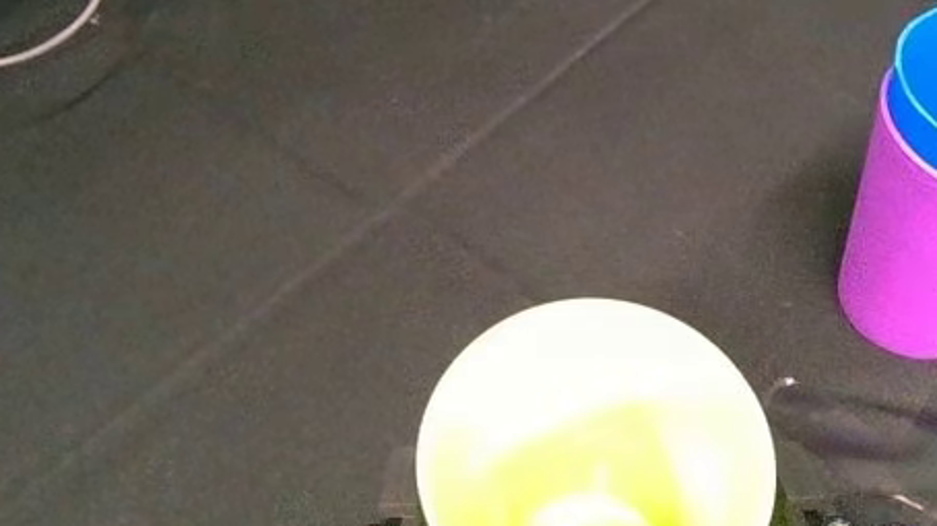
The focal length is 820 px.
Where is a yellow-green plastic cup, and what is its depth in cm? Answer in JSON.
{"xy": [599, 452], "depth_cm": 18.1}
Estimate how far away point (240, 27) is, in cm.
35.8
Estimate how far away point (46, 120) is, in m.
0.322
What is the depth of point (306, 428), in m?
0.237
